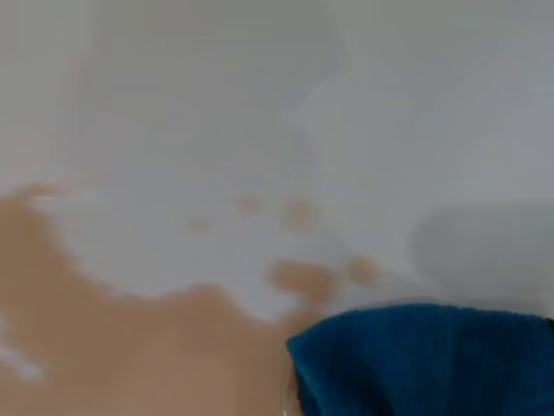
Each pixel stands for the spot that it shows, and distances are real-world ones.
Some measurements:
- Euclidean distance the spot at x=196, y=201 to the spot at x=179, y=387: 4 inches
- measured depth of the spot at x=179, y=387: 10 inches
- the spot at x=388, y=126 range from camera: 10 inches
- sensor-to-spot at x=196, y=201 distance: 10 inches
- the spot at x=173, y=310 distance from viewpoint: 10 inches
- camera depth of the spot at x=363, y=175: 10 inches
